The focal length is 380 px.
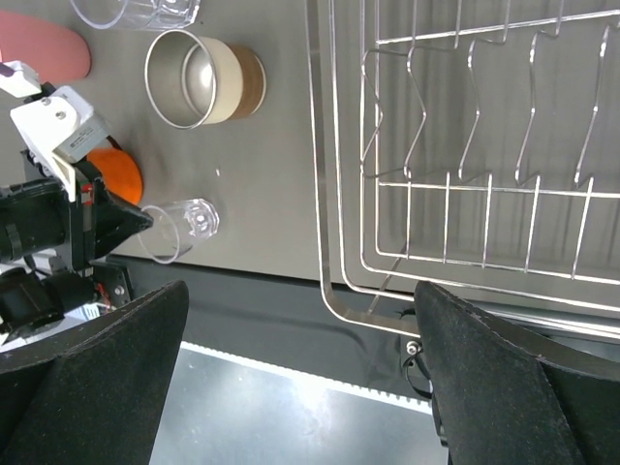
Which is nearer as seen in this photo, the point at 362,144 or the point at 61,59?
the point at 362,144

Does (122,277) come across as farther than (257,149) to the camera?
Yes

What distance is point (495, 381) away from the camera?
85 millimetres

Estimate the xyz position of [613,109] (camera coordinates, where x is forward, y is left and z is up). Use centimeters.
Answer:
(25.3, -20.5, 8.5)

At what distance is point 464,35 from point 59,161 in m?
0.31

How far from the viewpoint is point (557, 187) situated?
0.924 feet

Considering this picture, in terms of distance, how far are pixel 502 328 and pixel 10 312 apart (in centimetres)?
58.4

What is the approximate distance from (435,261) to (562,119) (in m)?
0.14

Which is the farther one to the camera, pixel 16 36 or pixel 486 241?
pixel 16 36

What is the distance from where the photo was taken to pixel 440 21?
0.928 feet

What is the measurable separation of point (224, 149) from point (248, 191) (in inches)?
2.06

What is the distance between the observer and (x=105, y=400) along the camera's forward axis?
0.287ft

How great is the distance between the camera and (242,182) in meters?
0.42

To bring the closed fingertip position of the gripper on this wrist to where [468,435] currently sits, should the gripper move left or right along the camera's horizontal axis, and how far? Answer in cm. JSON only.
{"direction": "right", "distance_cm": 4.6}

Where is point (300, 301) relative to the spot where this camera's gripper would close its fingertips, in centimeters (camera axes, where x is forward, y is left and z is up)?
(27.8, 0.7, -5.4)

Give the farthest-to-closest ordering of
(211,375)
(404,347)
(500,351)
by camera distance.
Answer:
(211,375)
(404,347)
(500,351)

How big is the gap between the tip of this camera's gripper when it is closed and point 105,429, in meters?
0.08

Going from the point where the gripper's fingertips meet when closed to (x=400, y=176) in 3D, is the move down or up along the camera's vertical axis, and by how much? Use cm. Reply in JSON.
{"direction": "up", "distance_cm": 7.2}

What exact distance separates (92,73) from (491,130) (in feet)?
1.53

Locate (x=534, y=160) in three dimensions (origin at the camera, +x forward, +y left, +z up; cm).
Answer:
(28.3, -16.9, 5.7)

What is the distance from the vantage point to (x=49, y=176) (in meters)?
0.30

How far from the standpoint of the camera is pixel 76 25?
0.46 metres

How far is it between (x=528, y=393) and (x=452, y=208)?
26.6 centimetres

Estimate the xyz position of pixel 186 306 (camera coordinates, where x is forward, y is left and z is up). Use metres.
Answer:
(0.148, 0.048, -0.028)

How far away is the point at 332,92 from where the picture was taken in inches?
13.30

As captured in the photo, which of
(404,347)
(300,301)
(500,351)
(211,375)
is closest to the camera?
(500,351)

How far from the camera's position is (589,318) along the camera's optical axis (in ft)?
0.98
